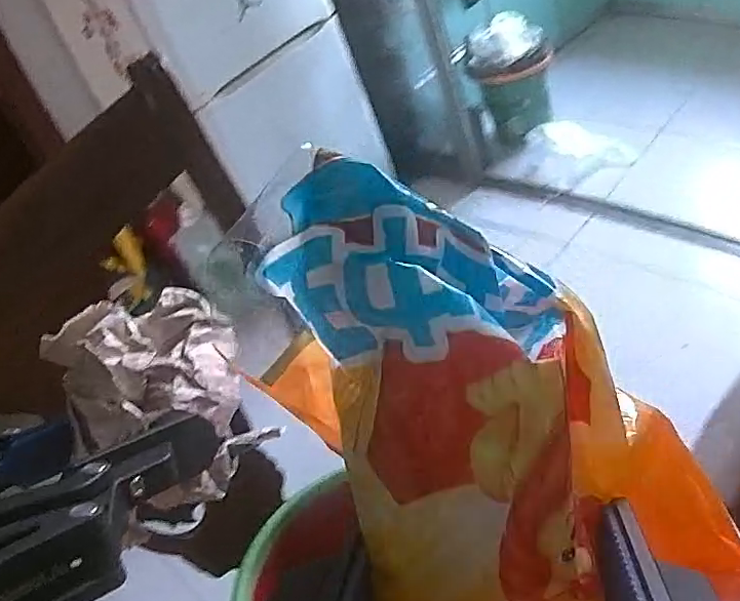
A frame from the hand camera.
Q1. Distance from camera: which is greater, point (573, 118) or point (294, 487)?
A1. Point (573, 118)

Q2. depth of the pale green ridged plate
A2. Not visible

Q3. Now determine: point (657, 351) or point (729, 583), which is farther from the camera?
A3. Point (657, 351)

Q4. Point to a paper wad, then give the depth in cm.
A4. (152, 369), 19.9 centimeters

